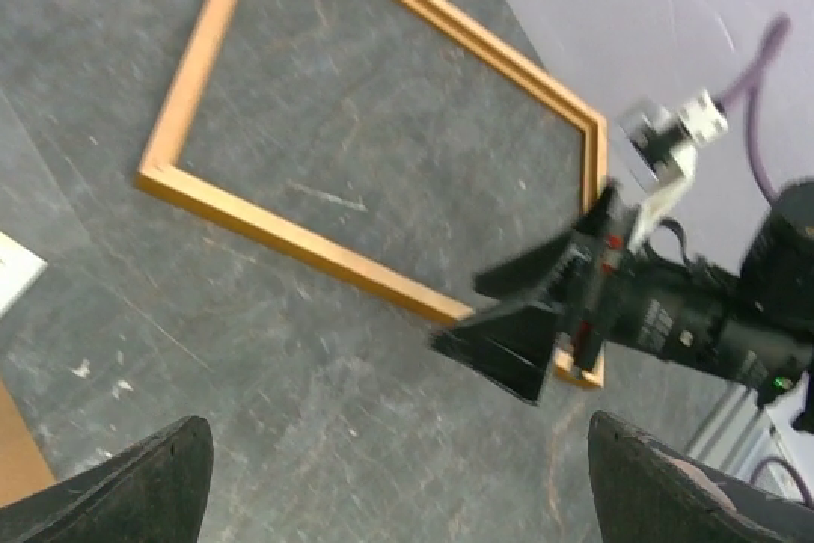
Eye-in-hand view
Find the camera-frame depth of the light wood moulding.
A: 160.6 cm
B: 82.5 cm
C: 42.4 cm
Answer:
C: 42.4 cm
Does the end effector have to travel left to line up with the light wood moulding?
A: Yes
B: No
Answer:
A: Yes
